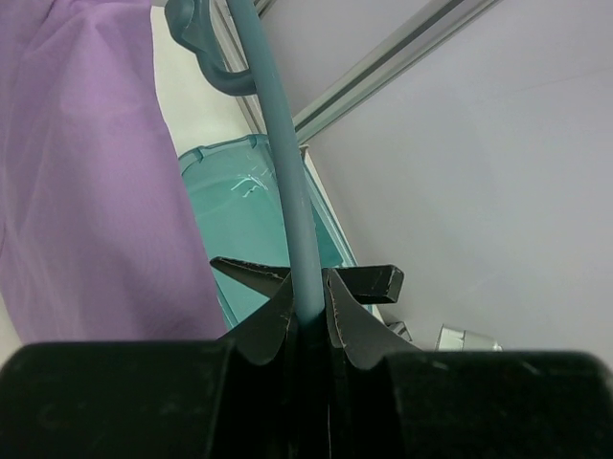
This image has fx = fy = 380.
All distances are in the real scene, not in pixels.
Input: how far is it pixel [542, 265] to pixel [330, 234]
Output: 33.3 cm.
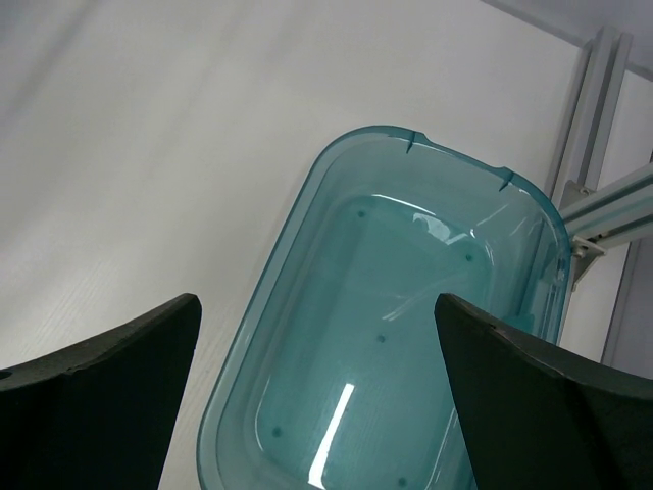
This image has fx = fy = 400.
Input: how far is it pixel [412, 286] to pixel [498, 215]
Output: 11.4 cm.
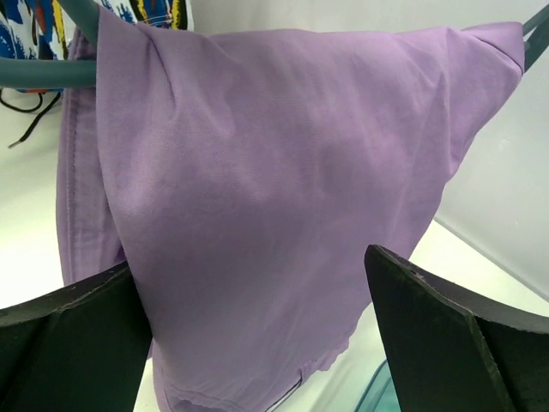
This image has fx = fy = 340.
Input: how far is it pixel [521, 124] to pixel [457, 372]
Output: 55.4 cm.
